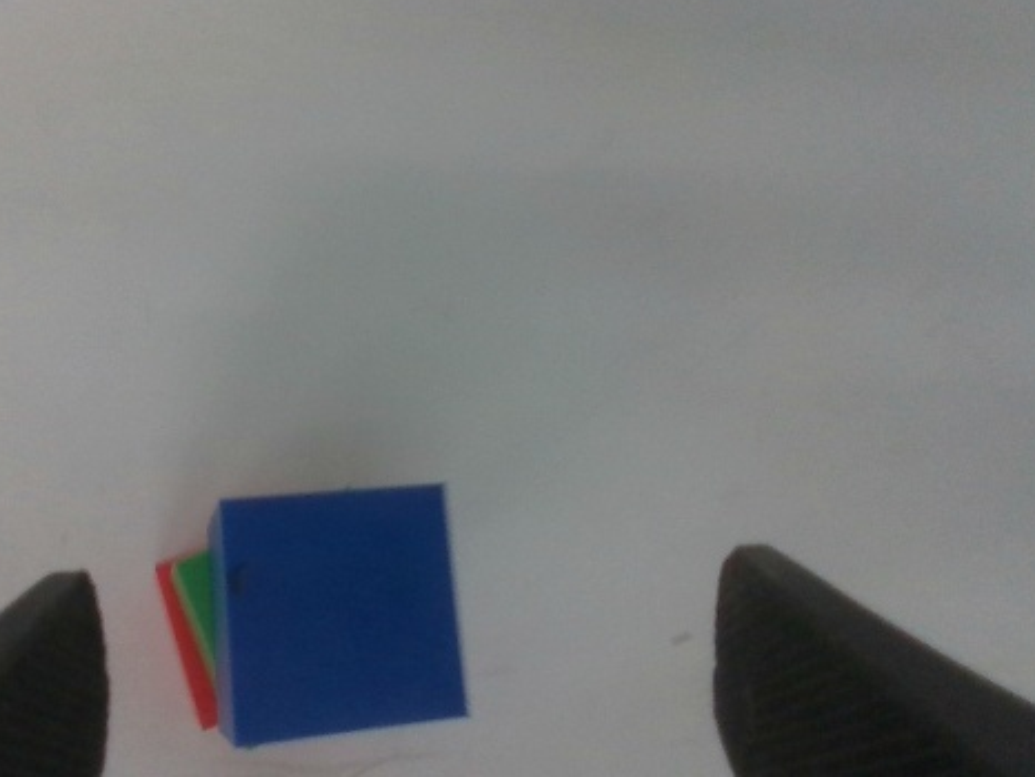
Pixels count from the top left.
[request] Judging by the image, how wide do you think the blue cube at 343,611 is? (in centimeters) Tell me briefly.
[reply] Best guess: 5.3 cm.
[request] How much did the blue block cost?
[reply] The photo can't show what it cost.
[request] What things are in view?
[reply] Blue, green and red blocks, two dark gripper fingers, pale surface
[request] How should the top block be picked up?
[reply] Grip opposite sides and lift straight up
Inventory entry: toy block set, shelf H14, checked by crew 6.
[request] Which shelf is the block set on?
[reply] Shelf H14
